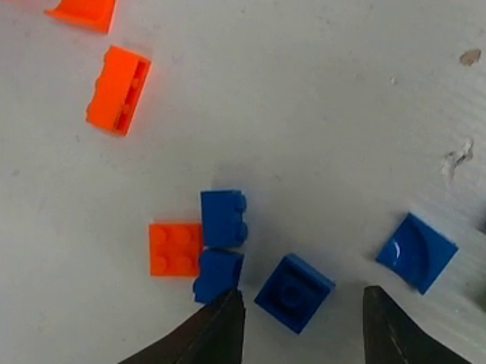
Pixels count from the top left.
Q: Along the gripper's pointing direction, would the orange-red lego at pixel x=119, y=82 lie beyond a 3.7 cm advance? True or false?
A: true
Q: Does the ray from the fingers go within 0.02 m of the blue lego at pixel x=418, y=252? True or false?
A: false
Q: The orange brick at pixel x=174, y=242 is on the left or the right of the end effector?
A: left
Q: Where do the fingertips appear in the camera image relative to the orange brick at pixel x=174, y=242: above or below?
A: below
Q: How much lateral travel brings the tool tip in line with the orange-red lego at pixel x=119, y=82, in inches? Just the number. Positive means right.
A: -2
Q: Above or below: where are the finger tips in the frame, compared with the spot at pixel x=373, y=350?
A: above
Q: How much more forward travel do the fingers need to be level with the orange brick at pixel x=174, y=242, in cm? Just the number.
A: 2
